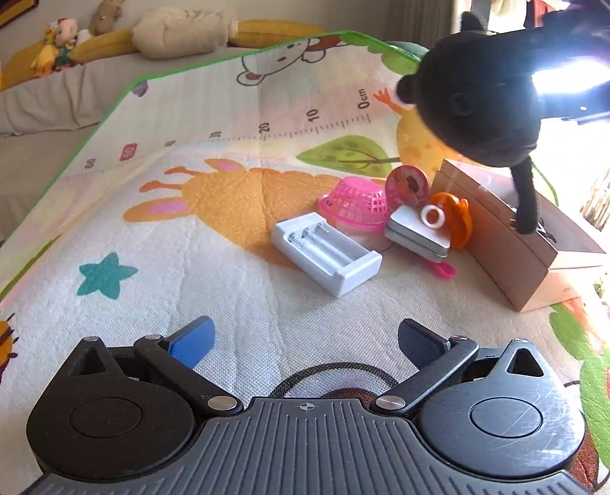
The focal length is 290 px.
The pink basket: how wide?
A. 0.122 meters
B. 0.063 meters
B
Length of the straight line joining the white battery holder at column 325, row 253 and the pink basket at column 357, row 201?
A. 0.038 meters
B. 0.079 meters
B
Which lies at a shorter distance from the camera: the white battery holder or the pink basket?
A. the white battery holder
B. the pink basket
A
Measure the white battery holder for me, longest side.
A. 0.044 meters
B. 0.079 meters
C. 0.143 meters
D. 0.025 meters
B
